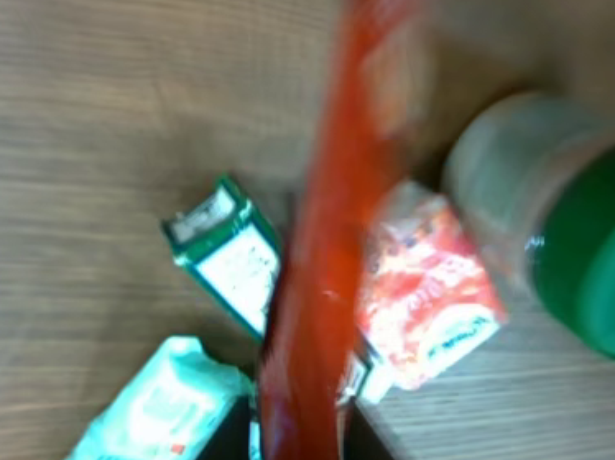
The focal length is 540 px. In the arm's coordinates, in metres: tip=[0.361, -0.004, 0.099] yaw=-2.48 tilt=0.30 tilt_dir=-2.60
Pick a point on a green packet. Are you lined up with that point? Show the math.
Green packet: at (226, 243)
Going straight down, the gripper lands at: (217, 218)
Offset right in the picture: about 0.001 m
Offset up in the picture: about -0.006 m
Picture right, in the arm's axes = (cos(yaw), sin(yaw)) = (cos(-2.48), sin(-2.48)) = (-0.789, -0.614)
Picture up, in the arm's axes = (-sin(yaw), cos(yaw)) = (0.614, -0.789)
Move = offset right * picture right + offset up * picture up = 0.001 * (-0.789, -0.614) + (-0.006) * (0.614, -0.789) = (-0.004, 0.004) m
Goal = tip + move = (0.361, -0.004) + (-0.004, 0.004) = (0.357, 0.000) m
Distance to move = sqrt((-0.004)^2 + 0.004^2) = 0.006 m
Lined up (within 0.02 m)? 0.006 < 0.02, so yes
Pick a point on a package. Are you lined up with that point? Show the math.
Package: at (430, 312)
Going straight down, the gripper lands at: (217, 218)
Offset right in the picture: about 0.076 m
Offset up in the picture: about -0.047 m
Picture right, in the arm's axes = (cos(yaw), sin(yaw)) = (cos(-2.48), sin(-2.48)) = (-0.789, -0.614)
Picture up, in the arm's axes = (-sin(yaw), cos(yaw)) = (0.614, -0.789)
Move = offset right * picture right + offset up * picture up = 0.076 * (-0.789, -0.614) + (-0.047) * (0.614, -0.789) = (-0.089, -0.010) m
Goal = tip + move = (0.361, -0.004) + (-0.089, -0.010) = (0.272, -0.014) m
Distance to move = sqrt((-0.089)^2 + (-0.010)^2) = 0.090 m
Lined up (within 0.02 m)? 0.090 >= 0.02, so no
